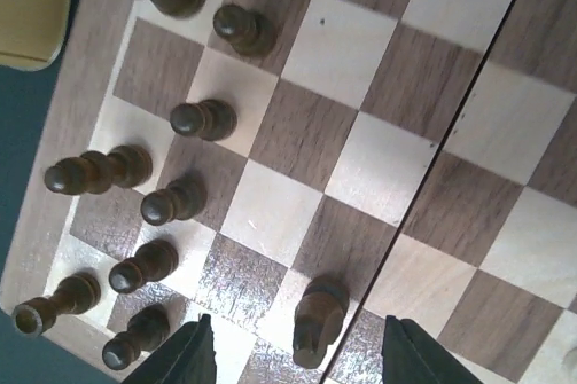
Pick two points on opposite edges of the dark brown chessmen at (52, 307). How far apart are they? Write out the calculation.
Physical size ≈ 3.4 cm
Opposite edges: (16, 328), (97, 282)
Size in the image = √((97 − 16)² + (328 − 282)²) = 93 px
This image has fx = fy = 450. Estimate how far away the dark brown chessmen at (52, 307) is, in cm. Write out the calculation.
Depth = focal length × physical size ÷ size in the image = 450 × 3.4 ÷ 93 = 16.5 cm
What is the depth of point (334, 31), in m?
0.148
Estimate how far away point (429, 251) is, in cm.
15.0
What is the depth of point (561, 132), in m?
0.136
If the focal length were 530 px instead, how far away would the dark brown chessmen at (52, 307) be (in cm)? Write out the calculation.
Depth = focal length × physical size ÷ size in the image = 530 × 3.4 ÷ 93 = 19.4 cm
